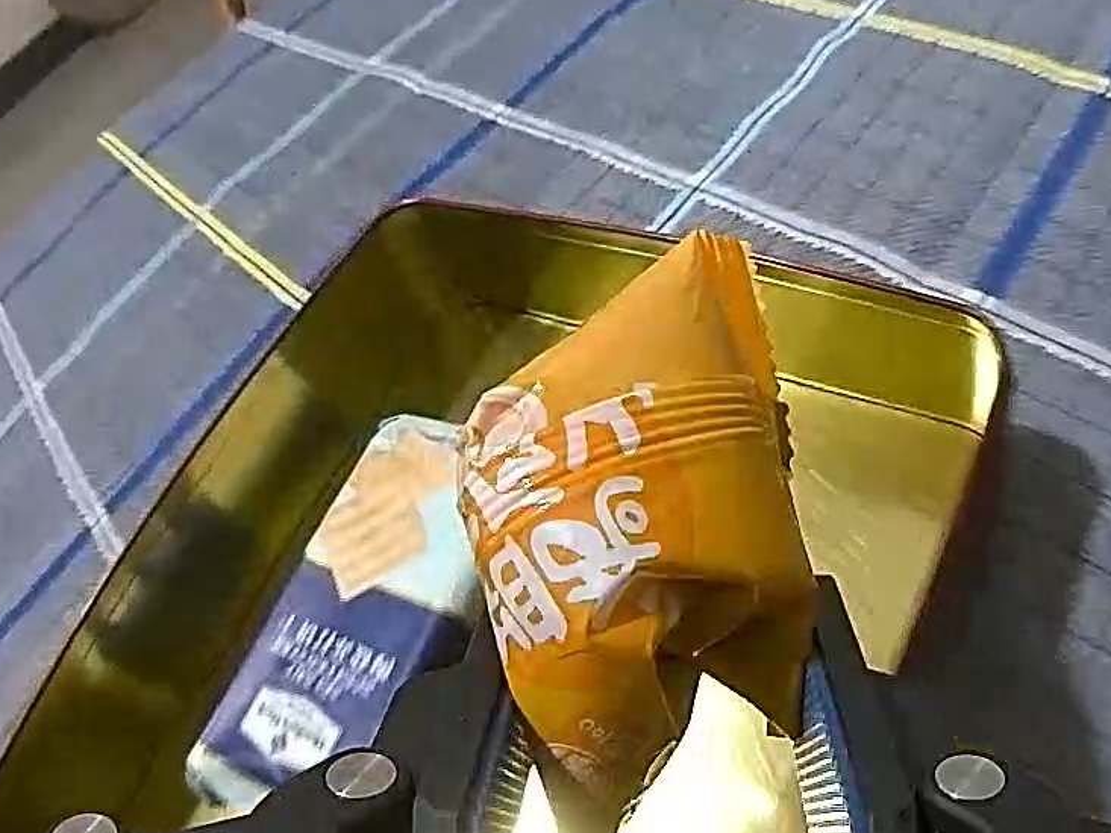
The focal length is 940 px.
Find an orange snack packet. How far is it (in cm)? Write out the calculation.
Pixel: (625, 476)
Edges: (485, 592), (795, 519)
Apparent size = sqrt((795 - 485)**2 + (592 - 519)**2) = 318 px
Real size ~ 3.5 cm
Distance = focal length * real size / apparent size = 940 * 3.5 / 318 = 10.3 cm
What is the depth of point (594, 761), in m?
0.096
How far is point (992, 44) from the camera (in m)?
0.317
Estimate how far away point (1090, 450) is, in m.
0.213
